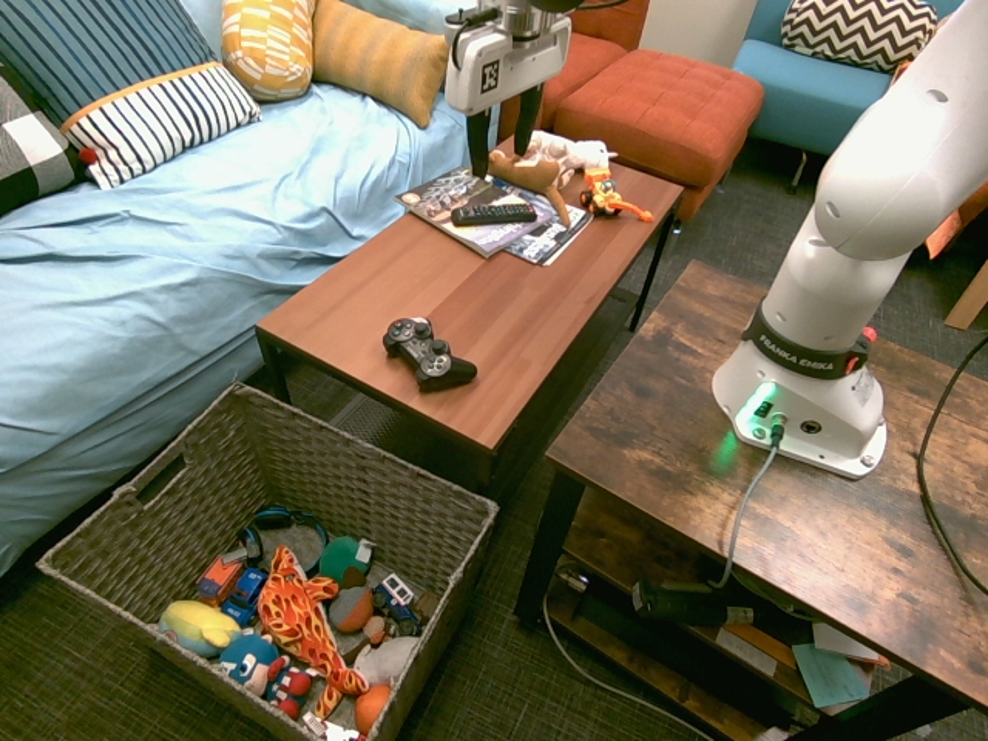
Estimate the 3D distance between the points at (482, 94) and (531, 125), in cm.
14.4
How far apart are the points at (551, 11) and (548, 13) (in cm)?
0.6
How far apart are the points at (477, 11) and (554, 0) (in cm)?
16.5
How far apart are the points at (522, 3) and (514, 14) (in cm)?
1.3
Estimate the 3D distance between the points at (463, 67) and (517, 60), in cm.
8.7
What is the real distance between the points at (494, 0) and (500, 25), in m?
0.02
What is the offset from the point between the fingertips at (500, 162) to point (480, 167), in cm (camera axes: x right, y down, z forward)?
-2.6, 1.9, -4.0
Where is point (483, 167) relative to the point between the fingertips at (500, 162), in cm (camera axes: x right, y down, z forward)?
-2.2, 2.1, -4.3
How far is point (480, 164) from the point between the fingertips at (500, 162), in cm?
5.3
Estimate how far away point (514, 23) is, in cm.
63.8
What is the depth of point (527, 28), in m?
0.64
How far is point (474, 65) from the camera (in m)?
0.63
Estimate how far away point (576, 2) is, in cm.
52.4
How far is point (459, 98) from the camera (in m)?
0.66
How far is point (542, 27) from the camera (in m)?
0.65
